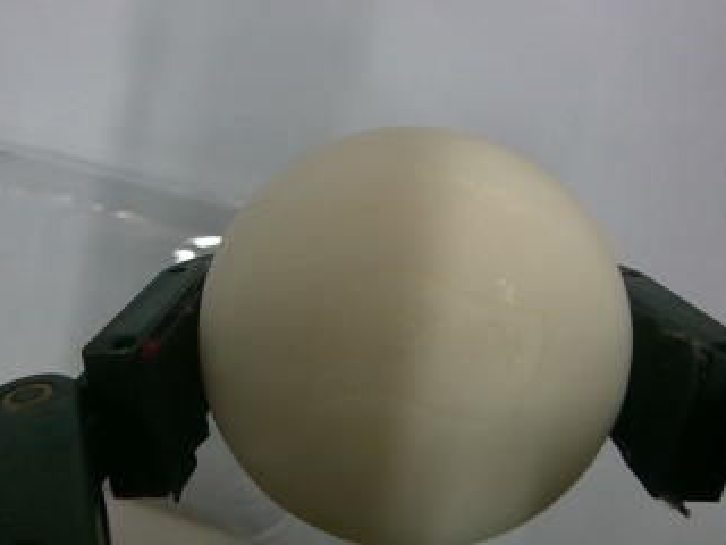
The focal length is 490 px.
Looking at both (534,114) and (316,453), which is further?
(534,114)

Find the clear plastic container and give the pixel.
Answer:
(41,282)

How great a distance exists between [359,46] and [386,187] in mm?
93

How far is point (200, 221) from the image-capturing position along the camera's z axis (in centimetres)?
15.3

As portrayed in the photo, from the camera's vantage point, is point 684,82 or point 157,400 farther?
point 684,82

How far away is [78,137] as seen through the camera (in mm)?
153

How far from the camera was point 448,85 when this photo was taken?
0.142 metres

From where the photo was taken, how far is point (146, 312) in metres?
0.077

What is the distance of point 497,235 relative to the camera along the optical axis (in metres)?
0.067

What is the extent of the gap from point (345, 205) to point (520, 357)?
0.031 meters

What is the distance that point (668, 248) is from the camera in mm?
142

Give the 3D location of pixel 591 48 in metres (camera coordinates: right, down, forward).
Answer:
(0.063, -0.062, 0.138)

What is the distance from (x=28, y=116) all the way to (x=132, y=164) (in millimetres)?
38

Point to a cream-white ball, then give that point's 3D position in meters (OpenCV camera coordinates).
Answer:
(416, 334), at (0.007, 0.008, 0.065)

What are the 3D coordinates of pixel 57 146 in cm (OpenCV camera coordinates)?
(-9.7, -4.0, 15.4)

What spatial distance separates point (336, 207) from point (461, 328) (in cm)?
2.3

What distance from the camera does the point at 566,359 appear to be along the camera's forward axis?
0.068 metres

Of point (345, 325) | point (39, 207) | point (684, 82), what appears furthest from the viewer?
point (39, 207)

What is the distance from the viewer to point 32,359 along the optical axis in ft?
0.535
